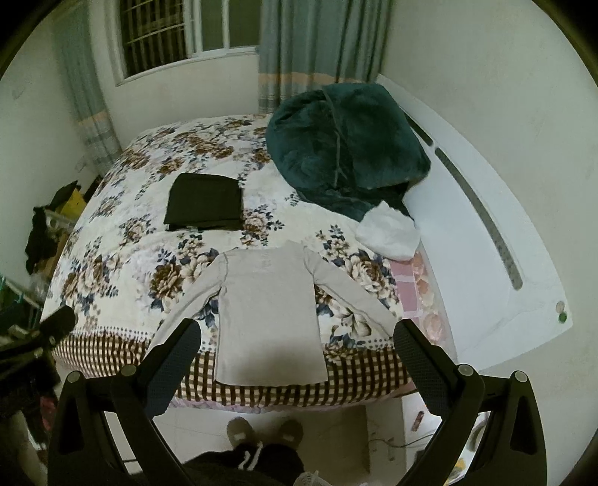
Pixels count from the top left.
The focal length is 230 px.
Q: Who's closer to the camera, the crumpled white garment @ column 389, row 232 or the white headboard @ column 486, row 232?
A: The white headboard.
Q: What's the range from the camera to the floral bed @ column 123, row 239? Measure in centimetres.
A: Approx. 73.3 centimeters.
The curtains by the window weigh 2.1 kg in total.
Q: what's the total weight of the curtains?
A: 2.1 kg
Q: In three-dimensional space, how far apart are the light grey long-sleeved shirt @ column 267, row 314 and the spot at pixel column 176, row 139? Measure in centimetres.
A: Approx. 116.6 centimeters.
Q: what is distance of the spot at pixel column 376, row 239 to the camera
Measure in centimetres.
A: Approx. 74.6 centimeters.
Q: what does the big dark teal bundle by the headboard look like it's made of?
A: It looks like a soft, plush fabric.
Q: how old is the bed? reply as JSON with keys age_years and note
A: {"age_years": null, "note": "can't tell the bed's age from the photo"}
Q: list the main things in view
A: bed, clothes, curtains, window, slippers, gripper arms
